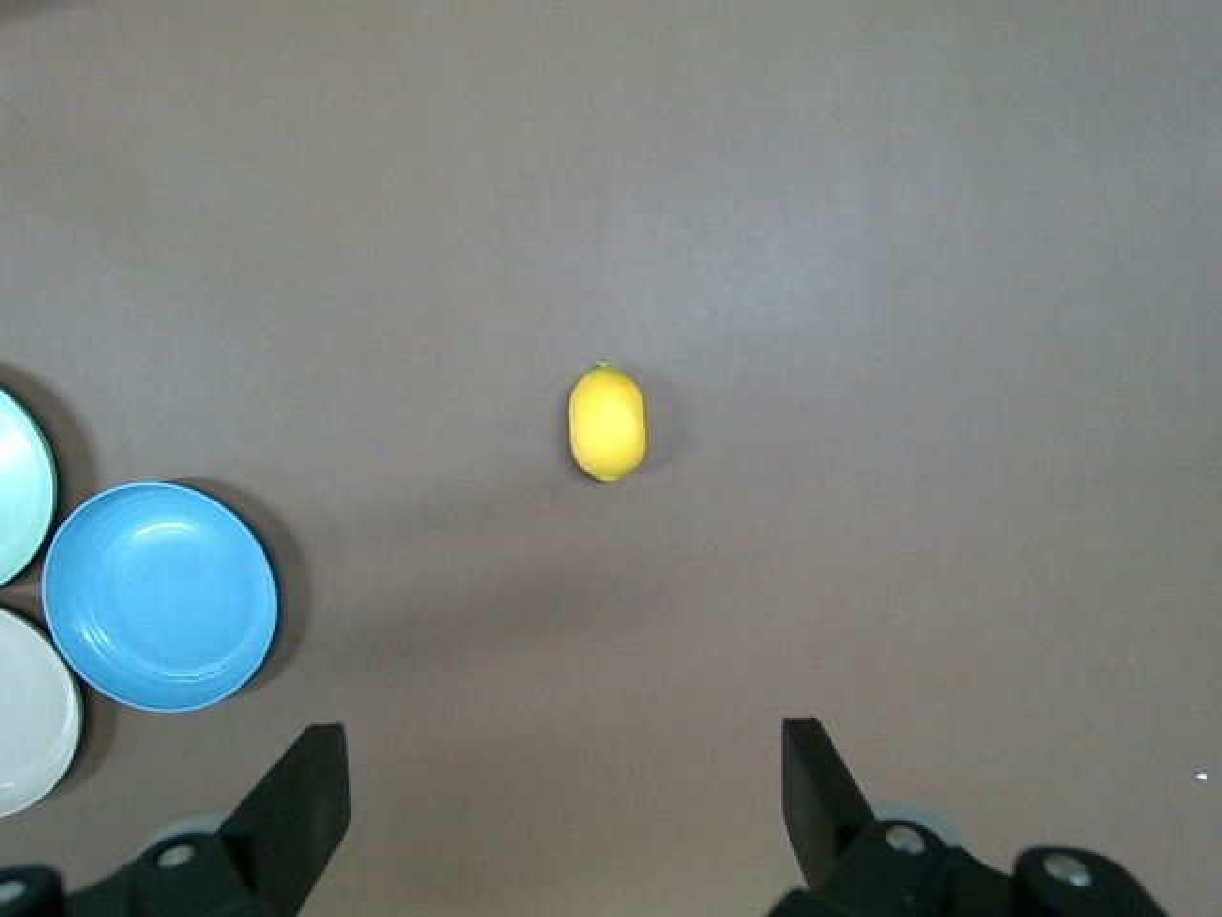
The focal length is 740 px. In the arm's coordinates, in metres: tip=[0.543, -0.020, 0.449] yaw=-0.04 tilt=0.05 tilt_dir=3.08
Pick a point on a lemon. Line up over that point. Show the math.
Lemon: pixel (608, 423)
Where the gripper would land: (623, 476)
Error right in the image ≈ -0.010 m
Error up in the image ≈ 0.044 m
Image right, in the arm's axes = (cos(yaw), sin(yaw)) = (cos(-0.04), sin(-0.04)) = (0.999, -0.040)
Image up, in the arm's axes = (-sin(yaw), cos(yaw)) = (0.040, 0.999)
Move = error right × image right + error up × image up = -0.010 × (0.999, -0.040) + 0.044 × (0.040, 0.999) = (-0.008, 0.044) m
Goal = tip + move = (0.543, -0.020) + (-0.008, 0.044) = (0.535, 0.024) m
Length of the move = √((-0.008)² + 0.044²) = 0.045 m
Lined up to begin with (within 0.02 m)? 0.045 ≥ 0.02, so no
